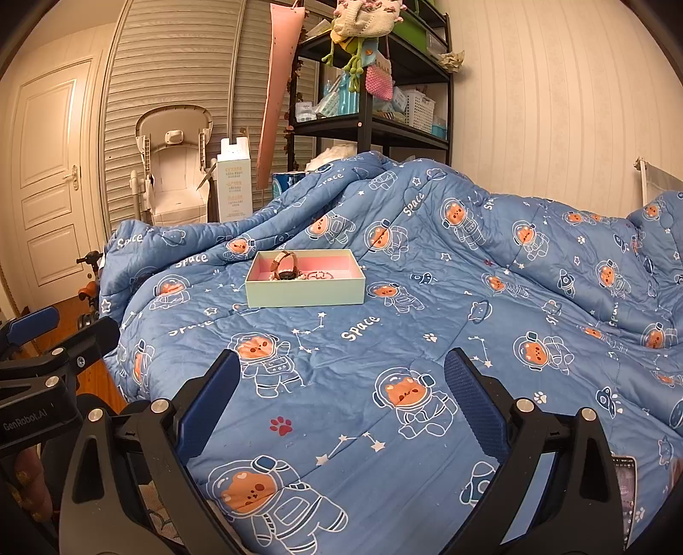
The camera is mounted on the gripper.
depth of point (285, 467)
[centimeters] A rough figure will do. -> approx. 18 cm
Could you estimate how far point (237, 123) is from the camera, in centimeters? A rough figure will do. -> approx. 147 cm
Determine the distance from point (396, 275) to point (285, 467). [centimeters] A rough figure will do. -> approx. 45 cm
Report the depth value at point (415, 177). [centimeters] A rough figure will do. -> approx. 60 cm
